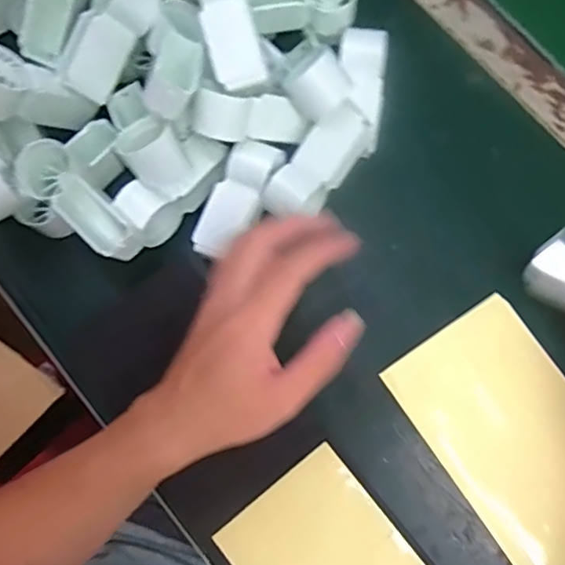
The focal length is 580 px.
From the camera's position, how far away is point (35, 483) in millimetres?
384

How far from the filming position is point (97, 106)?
0.471 metres

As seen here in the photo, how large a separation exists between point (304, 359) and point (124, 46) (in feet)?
0.876

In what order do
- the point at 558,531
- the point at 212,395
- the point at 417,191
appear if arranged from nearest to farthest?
1. the point at 212,395
2. the point at 558,531
3. the point at 417,191

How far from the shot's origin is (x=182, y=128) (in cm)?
44.2

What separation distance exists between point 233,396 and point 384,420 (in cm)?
12.5

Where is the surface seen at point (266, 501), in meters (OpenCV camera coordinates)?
(-0.011, 0.153, 0.399)

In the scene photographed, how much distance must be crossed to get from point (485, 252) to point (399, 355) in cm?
10.5

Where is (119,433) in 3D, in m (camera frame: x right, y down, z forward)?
(-0.098, 0.092, 0.360)

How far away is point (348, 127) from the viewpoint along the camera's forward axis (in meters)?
0.407

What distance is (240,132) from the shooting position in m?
0.426

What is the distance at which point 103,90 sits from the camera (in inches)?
17.77

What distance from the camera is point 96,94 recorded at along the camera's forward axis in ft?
1.474

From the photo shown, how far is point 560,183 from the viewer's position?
1.434 feet

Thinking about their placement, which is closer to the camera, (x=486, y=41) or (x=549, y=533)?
(x=549, y=533)

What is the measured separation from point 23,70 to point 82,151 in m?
0.062

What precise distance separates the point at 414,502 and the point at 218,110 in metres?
0.301

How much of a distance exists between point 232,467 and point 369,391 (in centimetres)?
10.9

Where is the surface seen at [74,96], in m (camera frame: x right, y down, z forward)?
(-0.147, -0.133, 0.448)

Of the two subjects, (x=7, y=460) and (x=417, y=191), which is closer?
(x=7, y=460)

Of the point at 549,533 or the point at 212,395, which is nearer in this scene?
the point at 212,395

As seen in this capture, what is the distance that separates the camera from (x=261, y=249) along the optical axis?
1.124 ft

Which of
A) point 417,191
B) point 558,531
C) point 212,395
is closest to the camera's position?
point 212,395
